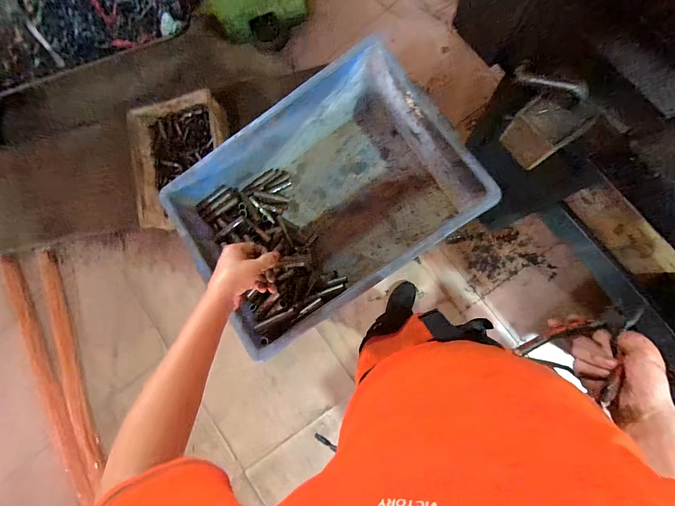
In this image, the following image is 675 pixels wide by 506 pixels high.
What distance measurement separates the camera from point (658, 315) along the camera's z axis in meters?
0.74

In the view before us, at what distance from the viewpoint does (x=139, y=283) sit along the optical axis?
5.143 ft

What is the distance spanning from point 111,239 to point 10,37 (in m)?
0.92

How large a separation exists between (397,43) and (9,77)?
66.66 inches

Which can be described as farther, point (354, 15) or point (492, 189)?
point (354, 15)

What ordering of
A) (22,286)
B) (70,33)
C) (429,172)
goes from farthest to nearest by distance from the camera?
(22,286) > (70,33) > (429,172)

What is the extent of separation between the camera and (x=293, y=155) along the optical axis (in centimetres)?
71.5

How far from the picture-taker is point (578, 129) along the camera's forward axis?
0.48 meters

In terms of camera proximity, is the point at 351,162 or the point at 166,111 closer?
the point at 351,162

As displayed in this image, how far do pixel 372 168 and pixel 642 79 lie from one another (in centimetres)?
43.2

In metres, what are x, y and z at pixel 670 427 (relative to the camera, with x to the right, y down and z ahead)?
(0.345, 0.180, 0.331)

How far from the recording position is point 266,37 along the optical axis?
1.40 m

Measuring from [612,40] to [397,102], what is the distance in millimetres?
303

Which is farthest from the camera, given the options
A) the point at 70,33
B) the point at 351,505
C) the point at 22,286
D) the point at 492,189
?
the point at 22,286

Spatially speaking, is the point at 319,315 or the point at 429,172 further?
the point at 429,172

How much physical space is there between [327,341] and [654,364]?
3.556ft

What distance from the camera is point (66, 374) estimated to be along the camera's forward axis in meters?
1.56

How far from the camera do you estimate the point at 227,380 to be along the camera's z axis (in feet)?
4.55

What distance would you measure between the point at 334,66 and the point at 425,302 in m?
0.97

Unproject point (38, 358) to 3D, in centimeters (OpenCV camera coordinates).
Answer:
(-154.3, 54.3, 165.0)

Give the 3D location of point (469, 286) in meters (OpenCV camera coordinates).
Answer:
(0.525, 0.132, 1.268)

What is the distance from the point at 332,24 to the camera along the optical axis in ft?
4.75

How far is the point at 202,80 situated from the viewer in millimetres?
1426
